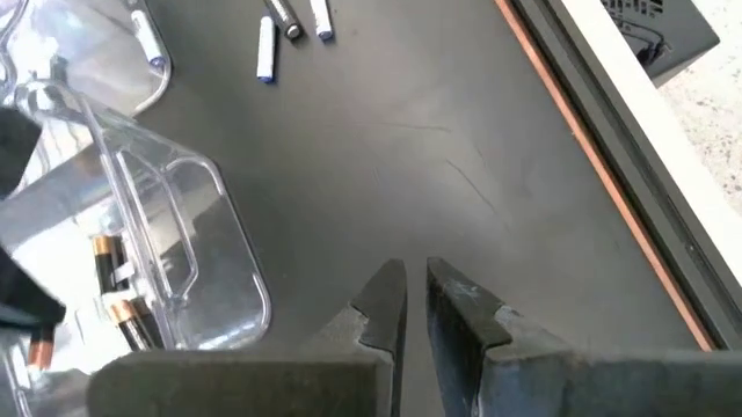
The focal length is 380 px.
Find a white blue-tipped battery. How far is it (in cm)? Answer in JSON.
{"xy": [267, 41], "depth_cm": 26.0}
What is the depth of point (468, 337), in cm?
6.8
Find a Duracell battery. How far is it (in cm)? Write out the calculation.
Pixel: (42, 335)
Endpoints: (39, 368), (43, 327)
Span in the image = sqrt((43 - 39)**2 + (368 - 327)**2) = 41 px
Real span ~ 2.2 cm
Distance from the camera = focal length * real span / span in the image = 380 * 2.2 / 41 = 20.4 cm
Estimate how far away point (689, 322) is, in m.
0.20
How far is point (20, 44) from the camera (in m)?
0.32
